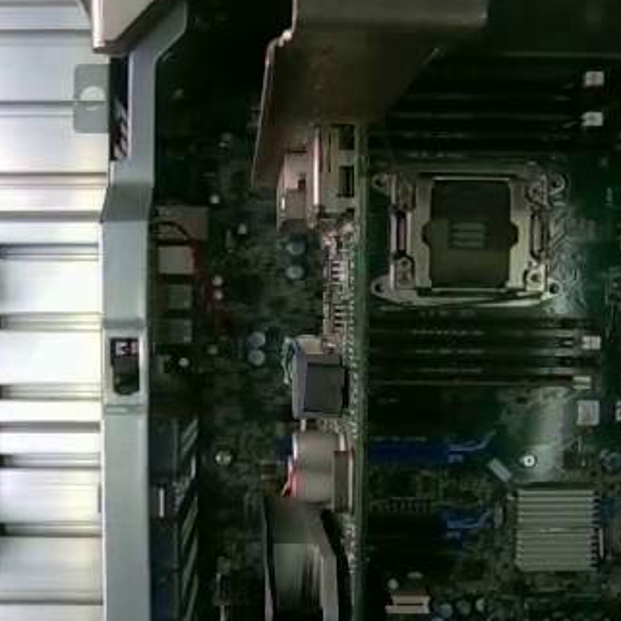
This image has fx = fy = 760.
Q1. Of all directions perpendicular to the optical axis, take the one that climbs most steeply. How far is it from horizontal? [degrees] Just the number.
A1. 3

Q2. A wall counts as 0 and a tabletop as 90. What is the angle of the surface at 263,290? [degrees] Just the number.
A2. 88

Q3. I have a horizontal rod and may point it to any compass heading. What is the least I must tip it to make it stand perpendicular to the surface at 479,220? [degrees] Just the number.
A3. 89

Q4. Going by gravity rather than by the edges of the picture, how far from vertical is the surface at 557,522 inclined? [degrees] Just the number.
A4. 89

